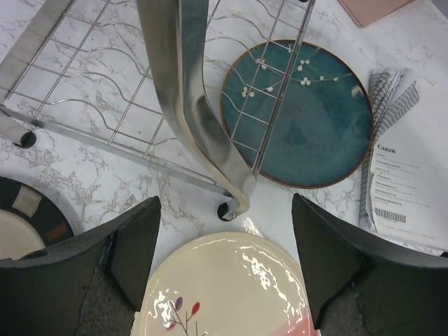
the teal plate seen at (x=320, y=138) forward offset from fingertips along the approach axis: 19 cm
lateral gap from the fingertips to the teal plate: Right 13 cm
